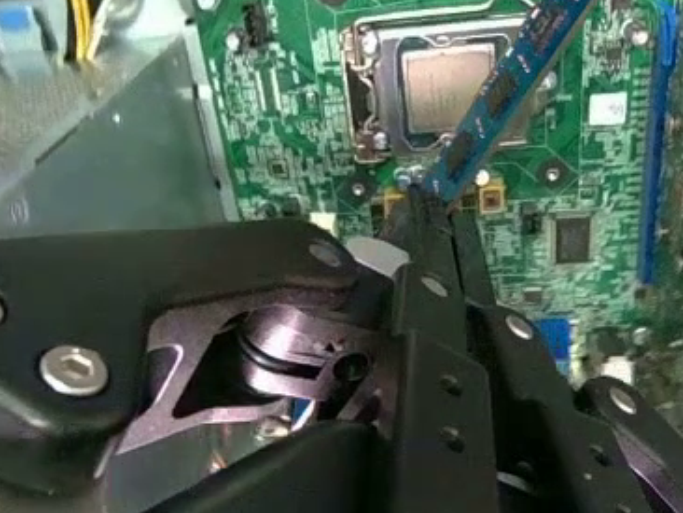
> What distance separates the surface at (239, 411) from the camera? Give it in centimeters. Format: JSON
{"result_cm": 11.2}
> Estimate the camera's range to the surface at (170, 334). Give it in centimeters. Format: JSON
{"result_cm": 9.6}
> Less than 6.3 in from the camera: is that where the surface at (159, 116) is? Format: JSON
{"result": false}
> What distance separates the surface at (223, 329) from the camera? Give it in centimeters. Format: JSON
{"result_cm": 11.2}
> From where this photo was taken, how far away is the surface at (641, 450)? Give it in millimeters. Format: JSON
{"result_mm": 110}
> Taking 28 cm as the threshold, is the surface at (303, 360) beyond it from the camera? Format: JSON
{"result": false}
